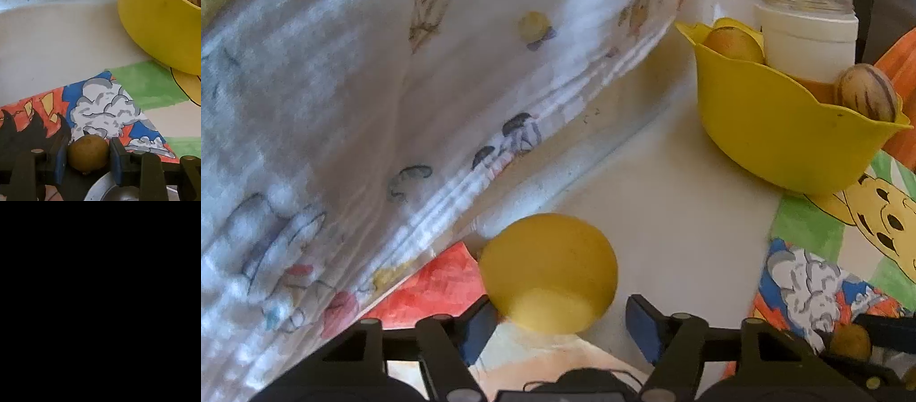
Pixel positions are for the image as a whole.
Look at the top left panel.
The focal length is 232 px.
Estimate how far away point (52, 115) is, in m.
0.181
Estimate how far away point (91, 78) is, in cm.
21.4
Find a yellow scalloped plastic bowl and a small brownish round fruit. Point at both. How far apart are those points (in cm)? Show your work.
Yellow scalloped plastic bowl: pixel (178, 35), depth ≈ 18.6 cm
Small brownish round fruit: pixel (88, 152), depth ≈ 13.3 cm
Difference in the image plane ≈ 11.4 cm
Depth difference = 18.6 - 13.3 = 5.3 cm
Distance = √(difference in the image plane² + depth difference²) = √(11.4² + 5.3²) = 12.6 cm
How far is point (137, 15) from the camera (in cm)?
20.9
